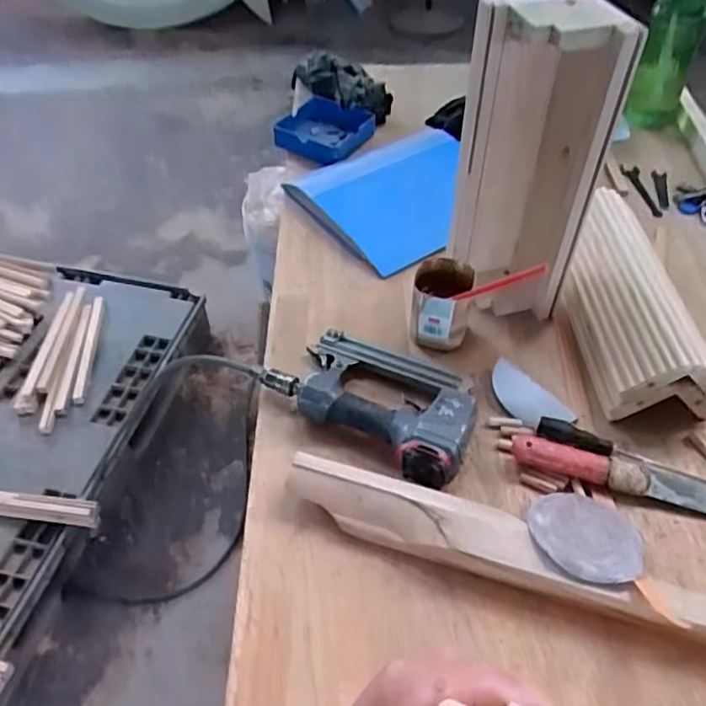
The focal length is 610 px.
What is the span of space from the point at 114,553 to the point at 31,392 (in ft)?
1.407

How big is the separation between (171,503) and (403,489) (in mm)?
1019

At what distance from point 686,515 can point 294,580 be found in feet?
1.349

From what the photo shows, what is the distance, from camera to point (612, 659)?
0.547 metres

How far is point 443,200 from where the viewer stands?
3.836 ft

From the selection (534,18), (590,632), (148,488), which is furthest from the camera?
(148,488)

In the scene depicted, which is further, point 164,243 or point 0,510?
point 164,243

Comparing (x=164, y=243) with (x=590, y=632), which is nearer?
(x=590, y=632)

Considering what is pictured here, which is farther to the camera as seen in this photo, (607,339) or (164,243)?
(164,243)

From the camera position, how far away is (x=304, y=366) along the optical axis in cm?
80.4

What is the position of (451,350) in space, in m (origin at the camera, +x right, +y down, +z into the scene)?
(0.131, -0.003, 0.806)

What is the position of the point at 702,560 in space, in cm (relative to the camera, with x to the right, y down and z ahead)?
(34.7, 20.7, 60.8)

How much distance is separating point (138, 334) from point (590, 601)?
1337 mm

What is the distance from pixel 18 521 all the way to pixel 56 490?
3.84 inches

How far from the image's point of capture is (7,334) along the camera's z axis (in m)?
1.544

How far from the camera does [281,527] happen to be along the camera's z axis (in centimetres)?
63.1

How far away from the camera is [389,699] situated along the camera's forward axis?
0.606 ft

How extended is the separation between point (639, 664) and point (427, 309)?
1.397ft

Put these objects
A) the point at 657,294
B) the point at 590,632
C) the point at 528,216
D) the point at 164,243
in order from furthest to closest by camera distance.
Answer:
1. the point at 164,243
2. the point at 528,216
3. the point at 657,294
4. the point at 590,632

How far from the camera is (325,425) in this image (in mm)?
703

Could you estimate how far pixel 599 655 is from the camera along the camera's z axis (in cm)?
54.9

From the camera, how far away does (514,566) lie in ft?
1.867

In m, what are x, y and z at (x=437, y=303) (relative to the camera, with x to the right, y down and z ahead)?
(0.103, -0.060, 0.744)
